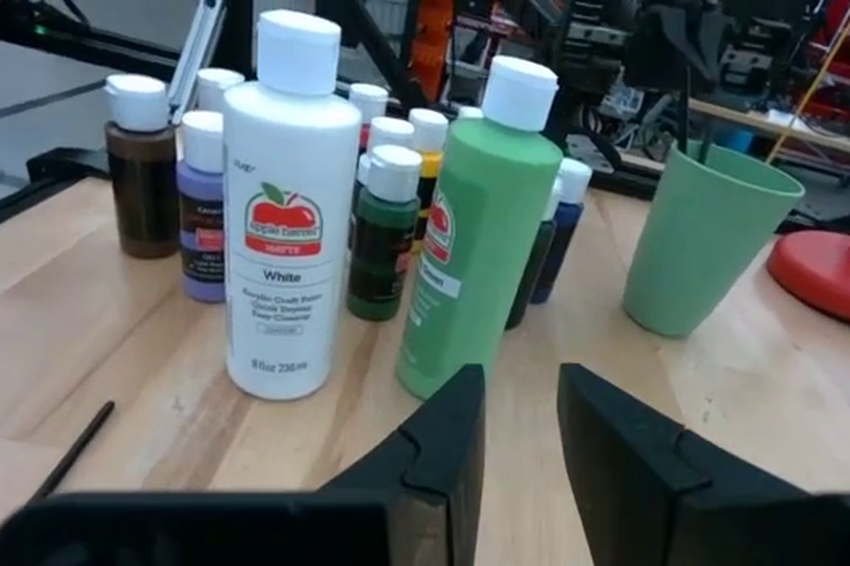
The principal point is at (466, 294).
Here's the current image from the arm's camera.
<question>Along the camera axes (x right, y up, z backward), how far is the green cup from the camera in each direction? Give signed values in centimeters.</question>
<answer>(14.9, 5.5, -30.5)</answer>
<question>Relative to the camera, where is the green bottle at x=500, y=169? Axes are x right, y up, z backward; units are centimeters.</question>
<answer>(1.3, 4.8, -20.2)</answer>
